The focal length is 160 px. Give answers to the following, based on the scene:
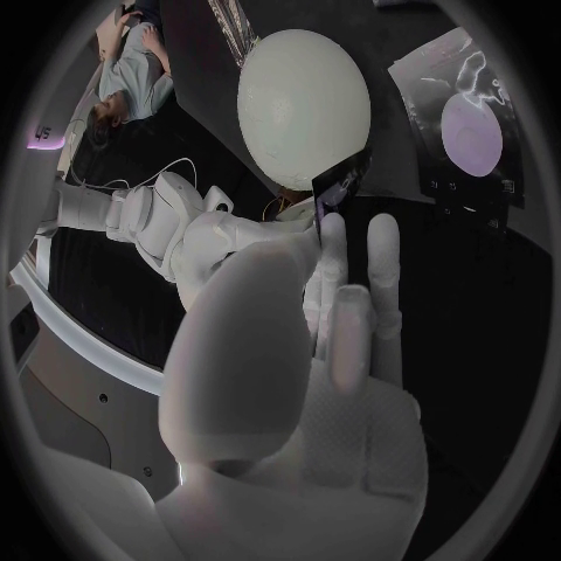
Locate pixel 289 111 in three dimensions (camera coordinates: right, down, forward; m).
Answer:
(0.006, -0.114, 0.105)

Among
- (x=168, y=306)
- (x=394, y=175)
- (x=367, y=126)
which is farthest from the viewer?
(x=168, y=306)

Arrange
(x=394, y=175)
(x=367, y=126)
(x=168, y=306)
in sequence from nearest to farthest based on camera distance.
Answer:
(x=367, y=126) < (x=394, y=175) < (x=168, y=306)

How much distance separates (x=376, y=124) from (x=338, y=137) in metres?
0.138

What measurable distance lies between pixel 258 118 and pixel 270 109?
0.057ft

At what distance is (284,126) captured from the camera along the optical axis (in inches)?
4.56

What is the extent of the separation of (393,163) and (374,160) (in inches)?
1.50

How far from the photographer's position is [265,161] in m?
0.156

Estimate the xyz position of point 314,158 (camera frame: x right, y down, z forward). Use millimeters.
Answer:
(32, -95, 134)

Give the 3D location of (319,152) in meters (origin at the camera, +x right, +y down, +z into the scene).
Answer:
(0.035, -0.097, 0.129)

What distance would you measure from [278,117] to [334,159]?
63 mm

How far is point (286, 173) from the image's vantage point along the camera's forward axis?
0.157 meters

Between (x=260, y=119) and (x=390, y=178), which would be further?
(x=390, y=178)

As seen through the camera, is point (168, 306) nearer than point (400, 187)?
No

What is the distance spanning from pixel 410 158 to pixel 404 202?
0.083 meters

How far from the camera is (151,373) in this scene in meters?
1.096

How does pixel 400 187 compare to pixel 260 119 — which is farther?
pixel 400 187

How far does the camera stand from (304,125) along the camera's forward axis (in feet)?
0.366

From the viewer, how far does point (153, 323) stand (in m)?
1.076

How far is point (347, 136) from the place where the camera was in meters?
0.119

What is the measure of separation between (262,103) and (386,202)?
0.956 feet

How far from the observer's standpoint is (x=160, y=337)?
1139 millimetres

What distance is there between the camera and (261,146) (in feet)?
0.465
